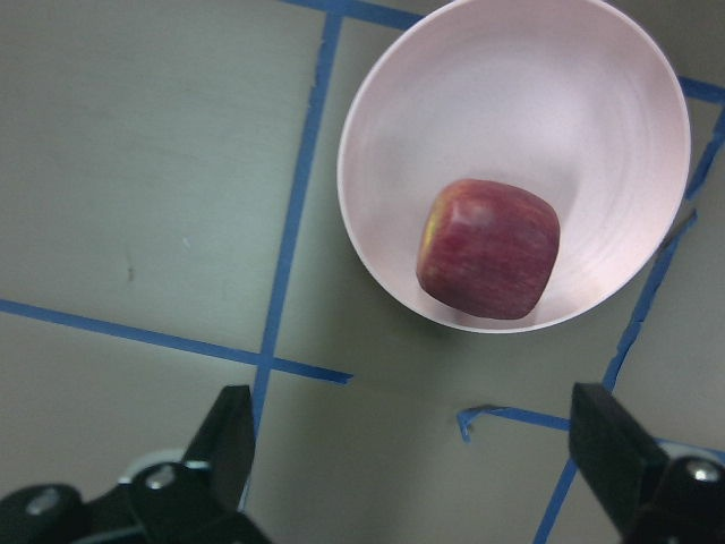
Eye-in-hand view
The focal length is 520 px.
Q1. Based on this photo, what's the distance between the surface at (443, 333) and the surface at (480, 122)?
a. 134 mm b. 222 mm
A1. a. 134 mm

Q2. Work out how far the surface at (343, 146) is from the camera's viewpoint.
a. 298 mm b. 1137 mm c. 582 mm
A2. a. 298 mm

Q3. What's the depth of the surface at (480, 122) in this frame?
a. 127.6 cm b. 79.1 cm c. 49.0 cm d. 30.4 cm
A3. d. 30.4 cm

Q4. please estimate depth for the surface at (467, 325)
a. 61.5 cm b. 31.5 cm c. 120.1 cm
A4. b. 31.5 cm

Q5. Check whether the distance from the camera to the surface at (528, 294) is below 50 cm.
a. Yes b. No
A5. a. Yes

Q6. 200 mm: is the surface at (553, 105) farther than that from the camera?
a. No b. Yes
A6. b. Yes

